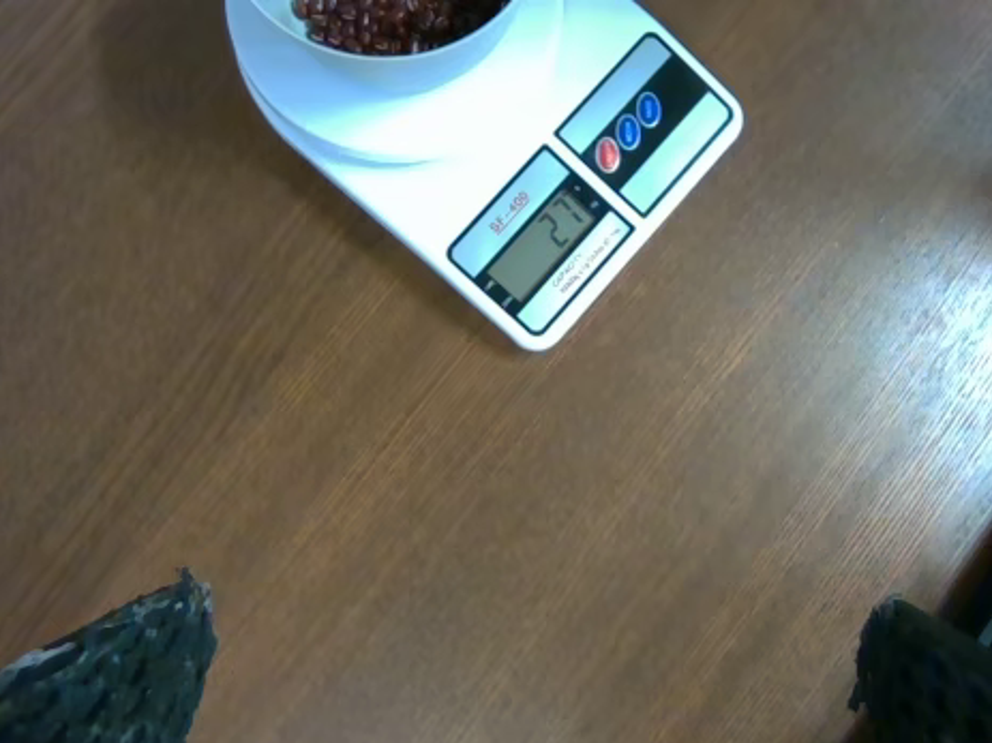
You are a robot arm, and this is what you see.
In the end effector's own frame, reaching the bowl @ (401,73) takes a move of 5.5 cm to the left, 6.3 cm up and 21.8 cm forward.
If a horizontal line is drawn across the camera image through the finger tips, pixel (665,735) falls below it.
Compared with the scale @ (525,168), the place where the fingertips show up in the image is lower.
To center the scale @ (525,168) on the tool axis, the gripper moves 1.0 cm to the left and 2.4 cm up.
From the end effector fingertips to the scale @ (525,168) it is 24.9 cm.
